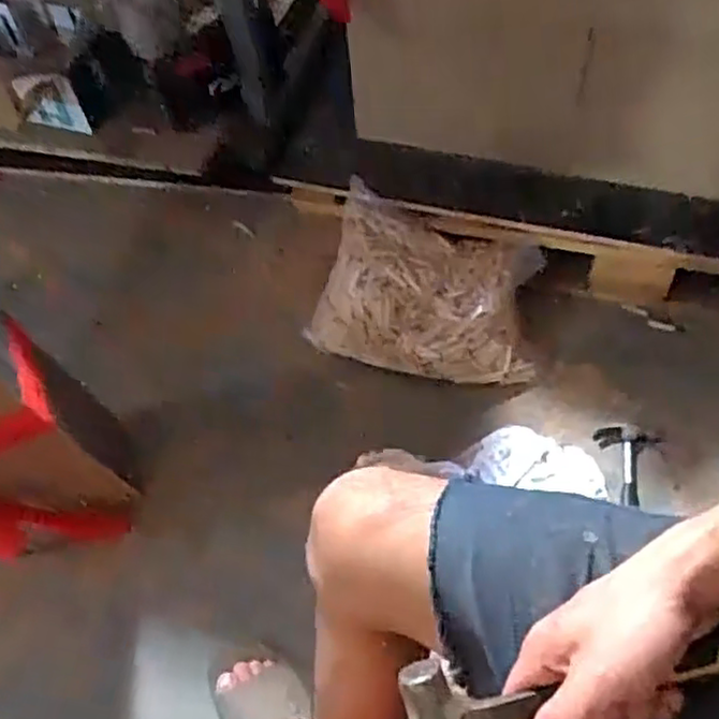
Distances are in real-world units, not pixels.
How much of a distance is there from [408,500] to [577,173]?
2.600ft

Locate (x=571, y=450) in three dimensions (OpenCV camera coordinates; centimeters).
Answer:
(30.4, 13.0, 104.7)

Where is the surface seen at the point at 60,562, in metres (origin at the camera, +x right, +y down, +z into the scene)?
(-0.376, 0.256, 0.919)

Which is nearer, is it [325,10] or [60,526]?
[60,526]

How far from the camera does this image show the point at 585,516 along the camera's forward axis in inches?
19.19

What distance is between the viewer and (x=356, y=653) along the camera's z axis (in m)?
0.577

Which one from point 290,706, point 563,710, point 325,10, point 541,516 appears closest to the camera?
point 563,710

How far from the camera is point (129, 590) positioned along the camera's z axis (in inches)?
38.20

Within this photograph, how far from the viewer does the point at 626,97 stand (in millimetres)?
945

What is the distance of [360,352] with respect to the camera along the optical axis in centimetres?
111.8

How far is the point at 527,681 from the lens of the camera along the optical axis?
1.370 ft

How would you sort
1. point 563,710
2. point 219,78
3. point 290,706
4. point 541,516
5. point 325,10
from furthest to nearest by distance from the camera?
point 219,78
point 325,10
point 290,706
point 541,516
point 563,710

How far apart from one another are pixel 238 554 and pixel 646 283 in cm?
72.6

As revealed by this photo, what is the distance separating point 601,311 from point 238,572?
680 mm

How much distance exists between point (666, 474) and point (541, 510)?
604 millimetres

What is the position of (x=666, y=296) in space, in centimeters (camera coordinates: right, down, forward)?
(46.6, -9.5, 110.7)

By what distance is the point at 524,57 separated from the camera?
3.227 feet

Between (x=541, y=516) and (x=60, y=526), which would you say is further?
(x=60, y=526)

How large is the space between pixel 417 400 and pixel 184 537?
15.70 inches

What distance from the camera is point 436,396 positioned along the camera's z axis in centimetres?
112.8

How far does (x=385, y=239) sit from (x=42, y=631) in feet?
2.348

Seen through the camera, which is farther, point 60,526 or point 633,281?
point 633,281

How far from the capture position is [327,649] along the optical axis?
59.1cm
